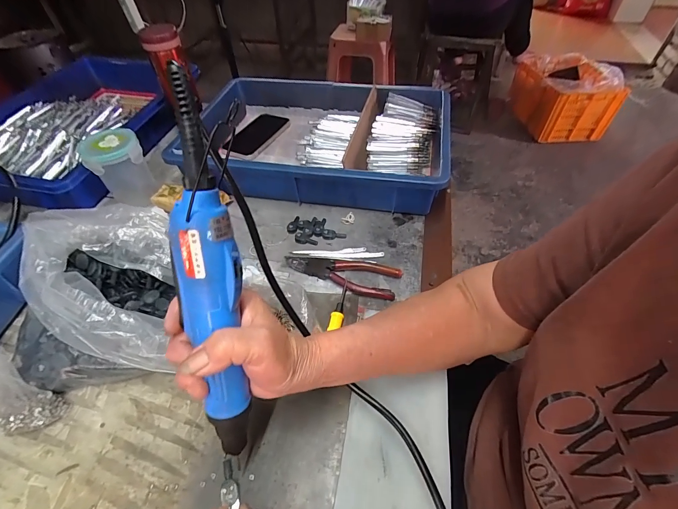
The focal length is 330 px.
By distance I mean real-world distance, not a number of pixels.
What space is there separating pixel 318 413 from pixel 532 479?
18.4cm

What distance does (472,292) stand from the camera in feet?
0.993

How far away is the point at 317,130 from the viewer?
1.926 feet

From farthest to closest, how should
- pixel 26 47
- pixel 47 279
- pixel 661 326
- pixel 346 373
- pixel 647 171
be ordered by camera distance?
pixel 26 47
pixel 47 279
pixel 346 373
pixel 647 171
pixel 661 326

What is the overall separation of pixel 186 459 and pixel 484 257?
45.25 inches

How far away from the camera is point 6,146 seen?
52.8 cm

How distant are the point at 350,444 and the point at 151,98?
2.741 feet

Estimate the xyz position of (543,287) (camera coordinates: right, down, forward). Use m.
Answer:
(0.150, 0.024, 0.245)

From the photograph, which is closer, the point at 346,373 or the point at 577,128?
the point at 346,373

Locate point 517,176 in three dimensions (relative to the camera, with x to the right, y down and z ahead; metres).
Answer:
(0.770, -0.336, 1.434)

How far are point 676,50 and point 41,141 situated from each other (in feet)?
7.637

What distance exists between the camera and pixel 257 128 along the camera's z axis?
26.66 inches

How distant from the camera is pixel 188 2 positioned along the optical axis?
1.620 m

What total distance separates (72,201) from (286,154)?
1.128 feet

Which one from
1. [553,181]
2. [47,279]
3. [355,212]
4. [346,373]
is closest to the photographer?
[346,373]

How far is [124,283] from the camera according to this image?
0.405 metres

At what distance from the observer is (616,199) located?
21.2 centimetres

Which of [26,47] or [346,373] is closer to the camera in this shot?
[346,373]

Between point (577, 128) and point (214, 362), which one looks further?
point (577, 128)

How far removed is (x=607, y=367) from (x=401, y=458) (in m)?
0.182

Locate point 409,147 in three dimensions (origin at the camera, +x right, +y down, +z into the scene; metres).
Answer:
(0.117, -0.177, 0.550)

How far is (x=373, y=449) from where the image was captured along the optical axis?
11.83 inches

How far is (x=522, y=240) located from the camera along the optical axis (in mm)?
1227
